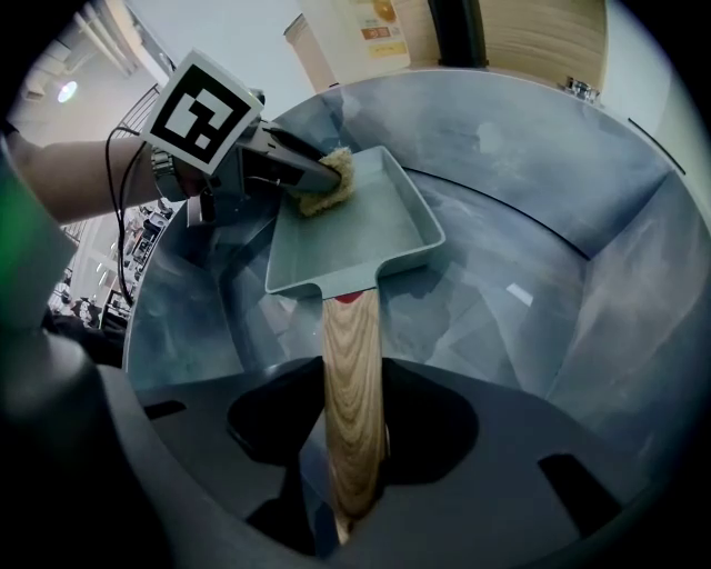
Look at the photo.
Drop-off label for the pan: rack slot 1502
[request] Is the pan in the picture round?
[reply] No, the pan is rectangular.
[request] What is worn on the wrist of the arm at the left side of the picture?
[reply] A metal-banded watch
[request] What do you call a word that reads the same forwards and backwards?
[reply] A palindrome
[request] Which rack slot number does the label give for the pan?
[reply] The label gives rack slot 1502.
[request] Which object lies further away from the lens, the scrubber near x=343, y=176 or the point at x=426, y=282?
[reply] the scrubber near x=343, y=176
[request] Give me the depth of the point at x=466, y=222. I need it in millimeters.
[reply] 157 mm
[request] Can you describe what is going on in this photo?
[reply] A hand-held gripper device holds a tan scrubber against a pale green rectangular pan with a wood-look handle, above a grey-blue basin, while another gripper is seen at the bottom of the view.
